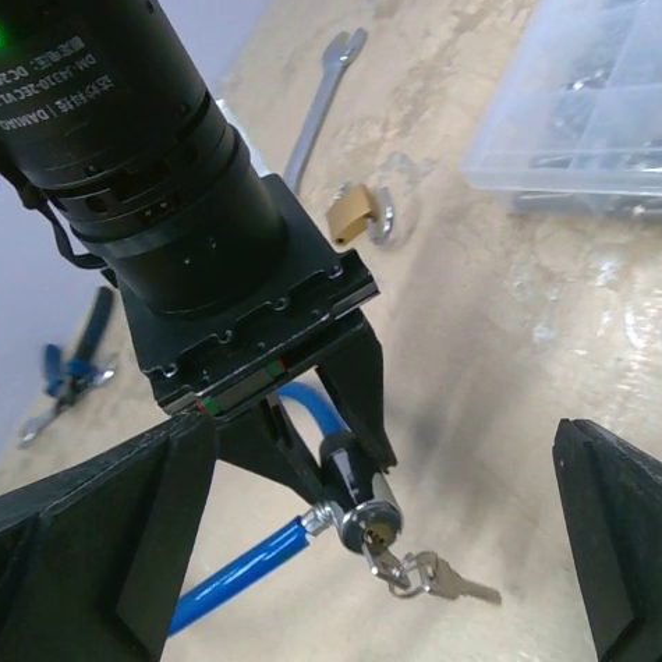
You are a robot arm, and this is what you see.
The depth of the key at (443, 584) is 22 centimetres.
Measured sideways from the fingers, the position of the key at (443, 584) is 2 centimetres right.
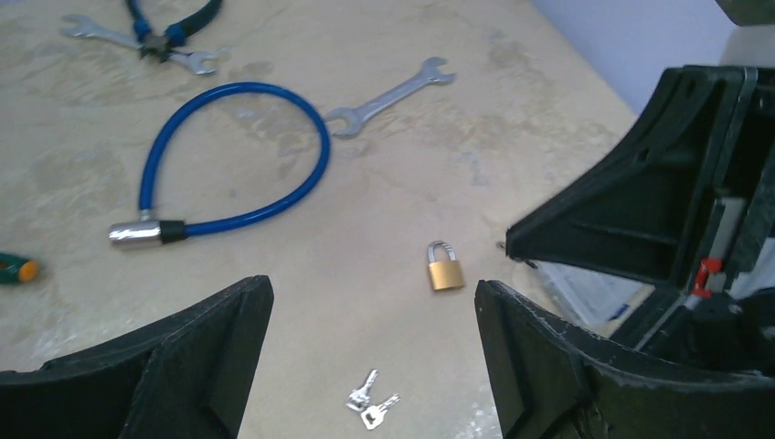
The depth of the green-handled screwdriver is 32 centimetres.
Measured sideways from the fingers, the position of the brass padlock is 7 centimetres right.
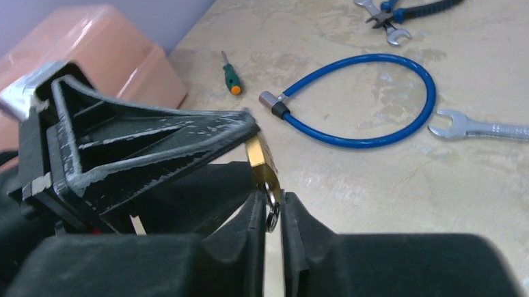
The depth of the green screwdriver is 54 centimetres.
Measured sideways from the fingers, the position of the green screwdriver is 8 centimetres left.
